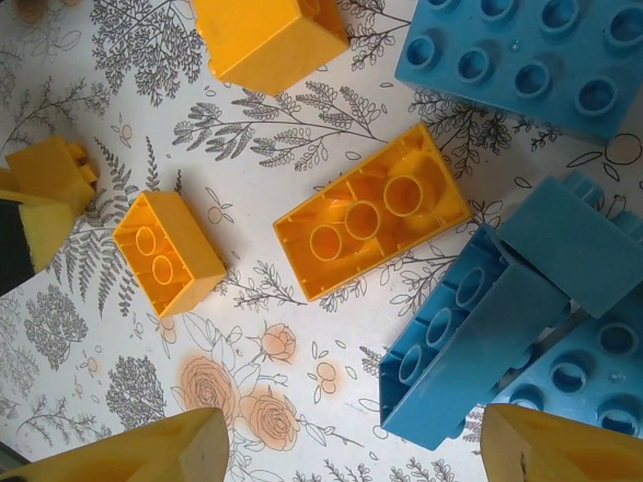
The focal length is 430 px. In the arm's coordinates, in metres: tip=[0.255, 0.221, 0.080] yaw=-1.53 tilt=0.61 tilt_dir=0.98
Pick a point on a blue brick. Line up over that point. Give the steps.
Blue brick: at (561, 62)
Where the gripper would land: (410, 377)
Error right in the picture: about 0.036 m
Error up in the picture: about 0.084 m
Picture right, in the arm's axes = (cos(yaw), sin(yaw)) = (cos(-1.53), sin(-1.53)) = (0.041, -0.999)
Picture up, in the arm's axes = (-sin(yaw), cos(yaw)) = (0.999, 0.041)
Move = error right * picture right + error up * picture up = 0.036 * (0.041, -0.999) + 0.084 * (0.999, 0.041) = (0.085, -0.033) m
New position = tip + move = (0.255, 0.221) + (0.085, -0.033) = (0.340, 0.188) m
Distance to move = sqrt(0.085^2 + (-0.033)^2) = 0.091 m
Lined up before the move (within 0.02 m)? 0.091 >= 0.02, so no
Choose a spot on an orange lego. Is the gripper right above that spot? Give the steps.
Orange lego: at (401, 197)
Where the gripper would land: (410, 377)
Error right in the picture: about -0.009 m
Error up in the picture: about 0.051 m
Picture right, in the arm's axes = (cos(yaw), sin(yaw)) = (cos(-1.53), sin(-1.53)) = (0.041, -0.999)
Picture up, in the arm's axes = (-sin(yaw), cos(yaw)) = (0.999, 0.041)
Move = error right * picture right + error up * picture up = -0.009 * (0.041, -0.999) + 0.051 * (0.999, 0.041) = (0.051, 0.011) m
New position = tip + move = (0.255, 0.221) + (0.051, 0.011) = (0.306, 0.232) m
Distance to move = sqrt(0.051^2 + 0.011^2) = 0.052 m
Lined up (within 0.02 m)? 0.052 >= 0.02, so no
